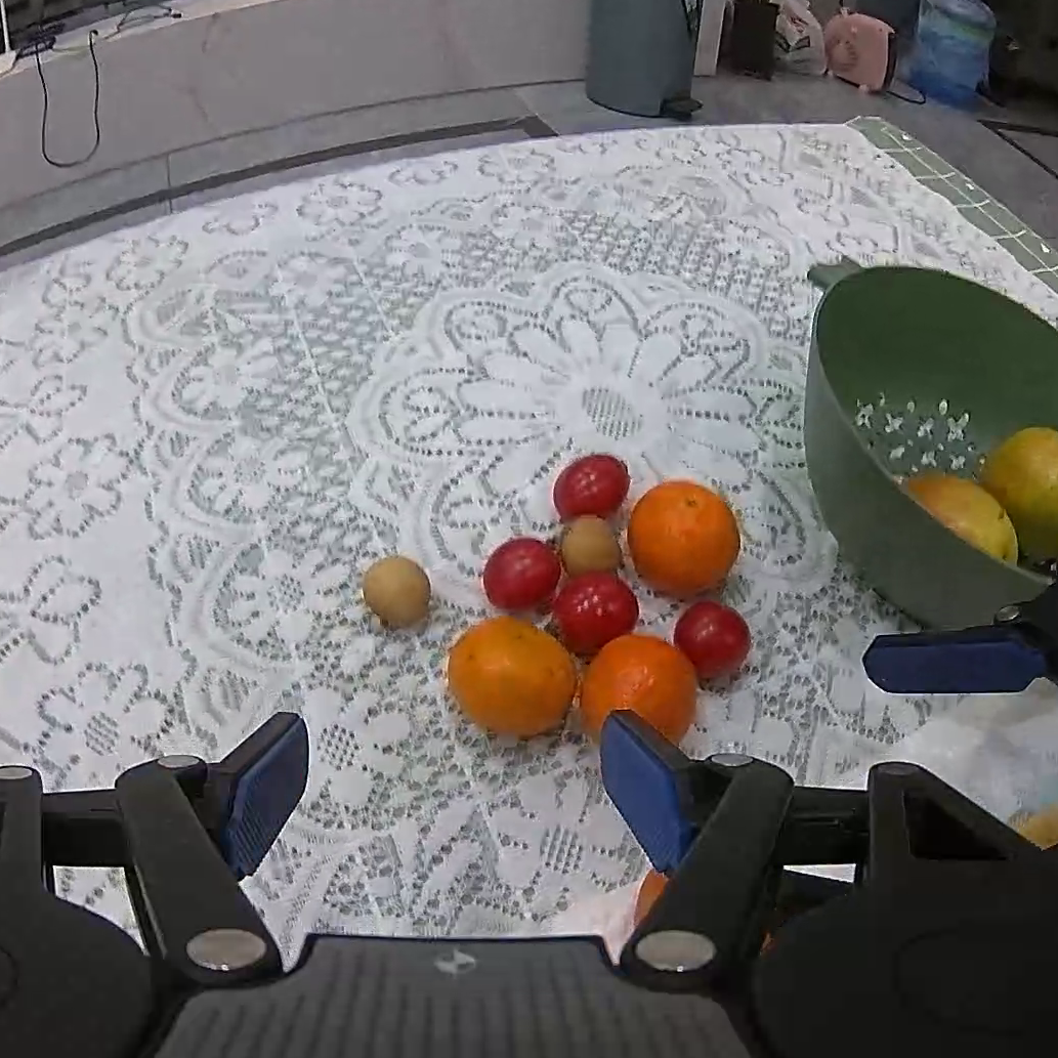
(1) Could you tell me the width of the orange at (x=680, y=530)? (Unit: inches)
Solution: Approx. 1.8 in.
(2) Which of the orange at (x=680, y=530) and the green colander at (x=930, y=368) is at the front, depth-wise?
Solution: The orange.
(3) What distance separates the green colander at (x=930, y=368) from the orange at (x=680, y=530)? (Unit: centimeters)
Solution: Approx. 20.6 cm.
